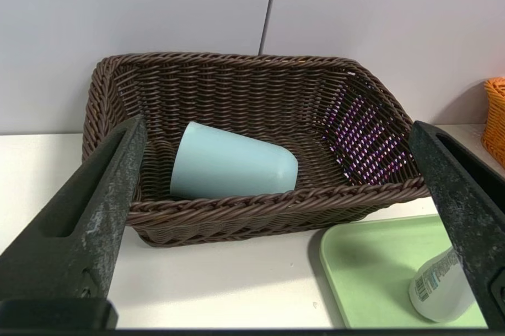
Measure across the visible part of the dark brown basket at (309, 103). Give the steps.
True span ~ 18.6 cm
Edge pixels: (244, 55), (261, 235)
Apparent span = sqrt((261 - 244)**2 + (235 - 55)**2) = 181 px
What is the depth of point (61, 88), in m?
0.369
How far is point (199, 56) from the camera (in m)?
0.367
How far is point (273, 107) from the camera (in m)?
0.425
